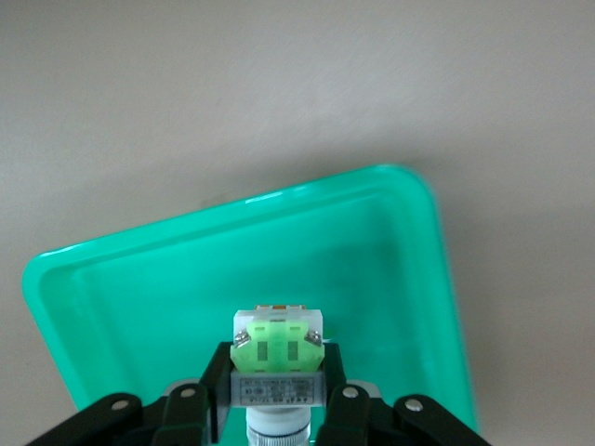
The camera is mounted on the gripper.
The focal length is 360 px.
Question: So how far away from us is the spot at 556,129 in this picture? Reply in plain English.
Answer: The depth is 24.9 cm.

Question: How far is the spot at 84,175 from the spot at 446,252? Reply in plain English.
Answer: Straight line: 29.4 cm.

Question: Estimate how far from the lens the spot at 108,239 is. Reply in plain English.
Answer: I'd say 27.2 cm.

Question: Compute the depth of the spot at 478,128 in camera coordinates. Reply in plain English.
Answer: Looks like 25.3 cm.

